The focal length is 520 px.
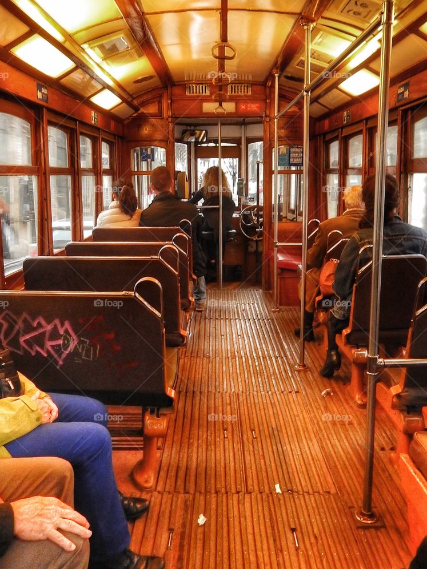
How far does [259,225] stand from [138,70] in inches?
104

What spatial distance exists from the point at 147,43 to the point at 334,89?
216 centimetres

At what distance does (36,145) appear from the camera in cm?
407

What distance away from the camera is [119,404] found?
93.2 inches

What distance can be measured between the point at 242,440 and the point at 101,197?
167 inches

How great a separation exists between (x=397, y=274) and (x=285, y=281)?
2675 millimetres

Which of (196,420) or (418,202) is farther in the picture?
(418,202)

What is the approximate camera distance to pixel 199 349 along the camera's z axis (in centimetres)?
443

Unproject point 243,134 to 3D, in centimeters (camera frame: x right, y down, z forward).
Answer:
(52, -261, 893)

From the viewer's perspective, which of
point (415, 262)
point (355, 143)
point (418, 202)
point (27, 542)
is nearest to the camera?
point (27, 542)

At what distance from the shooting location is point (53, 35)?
348 cm

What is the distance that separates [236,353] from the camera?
14.2ft

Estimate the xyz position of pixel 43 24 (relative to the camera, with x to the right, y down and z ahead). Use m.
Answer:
(-1.09, -1.66, 3.26)

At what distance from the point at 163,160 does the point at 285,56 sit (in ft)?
10.2

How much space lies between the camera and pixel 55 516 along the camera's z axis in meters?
1.26

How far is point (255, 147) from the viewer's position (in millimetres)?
8939

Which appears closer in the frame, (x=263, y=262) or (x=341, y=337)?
(x=341, y=337)

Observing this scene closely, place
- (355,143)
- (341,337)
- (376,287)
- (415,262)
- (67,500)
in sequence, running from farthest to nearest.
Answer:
1. (355,143)
2. (341,337)
3. (415,262)
4. (376,287)
5. (67,500)

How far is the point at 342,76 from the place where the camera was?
2.94 metres

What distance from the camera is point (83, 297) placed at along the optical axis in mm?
2143

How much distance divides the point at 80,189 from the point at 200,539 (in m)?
4.00

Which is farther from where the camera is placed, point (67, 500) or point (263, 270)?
point (263, 270)

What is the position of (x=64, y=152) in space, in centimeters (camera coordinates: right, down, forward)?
(-141, -126, 490)
